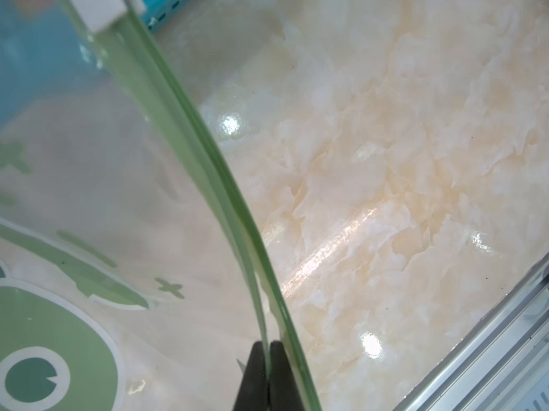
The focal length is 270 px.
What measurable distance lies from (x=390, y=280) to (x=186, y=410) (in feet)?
0.607

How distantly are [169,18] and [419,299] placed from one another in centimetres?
27.8

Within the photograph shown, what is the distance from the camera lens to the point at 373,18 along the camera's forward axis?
201 mm

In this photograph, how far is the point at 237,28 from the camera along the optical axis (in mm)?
181

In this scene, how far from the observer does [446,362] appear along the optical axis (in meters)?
0.250

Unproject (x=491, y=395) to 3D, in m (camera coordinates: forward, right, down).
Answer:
(0.265, 0.210, 0.172)

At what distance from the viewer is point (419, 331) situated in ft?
0.787

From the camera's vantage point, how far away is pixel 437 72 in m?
0.217

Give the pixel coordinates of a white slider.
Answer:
[101,0]

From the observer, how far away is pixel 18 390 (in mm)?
164

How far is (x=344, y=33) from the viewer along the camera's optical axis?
198 mm

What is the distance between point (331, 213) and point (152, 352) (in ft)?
0.522

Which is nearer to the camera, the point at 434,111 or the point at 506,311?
the point at 434,111

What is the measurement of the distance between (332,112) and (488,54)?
0.473 feet

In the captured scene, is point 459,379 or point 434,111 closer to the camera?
point 434,111

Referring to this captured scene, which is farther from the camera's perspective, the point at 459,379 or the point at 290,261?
the point at 459,379

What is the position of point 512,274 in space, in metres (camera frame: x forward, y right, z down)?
(0.255, 0.222, 0.060)

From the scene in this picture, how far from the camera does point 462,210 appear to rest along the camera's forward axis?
23.5 cm
